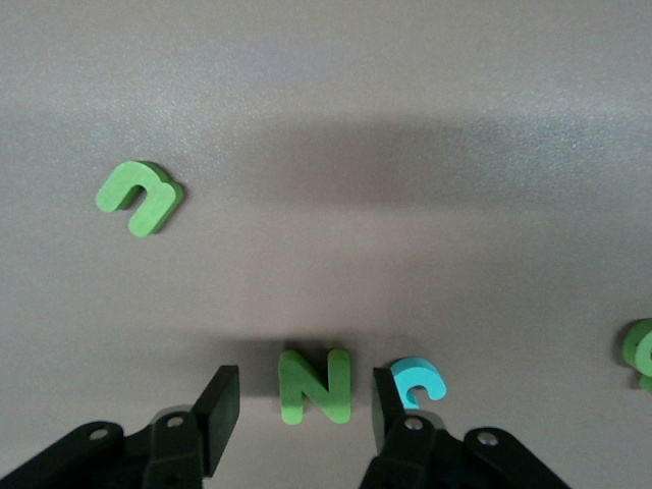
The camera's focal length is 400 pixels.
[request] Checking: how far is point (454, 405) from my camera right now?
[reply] 0.176 metres.
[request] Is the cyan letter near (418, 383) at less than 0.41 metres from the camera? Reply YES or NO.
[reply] YES.
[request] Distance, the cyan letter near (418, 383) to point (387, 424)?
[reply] 0.046 metres.
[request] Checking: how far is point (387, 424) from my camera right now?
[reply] 0.121 metres.
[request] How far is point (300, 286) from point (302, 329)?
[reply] 0.019 metres.
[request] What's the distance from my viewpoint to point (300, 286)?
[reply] 0.160 metres.
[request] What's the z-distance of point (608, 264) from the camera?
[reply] 0.161 metres.
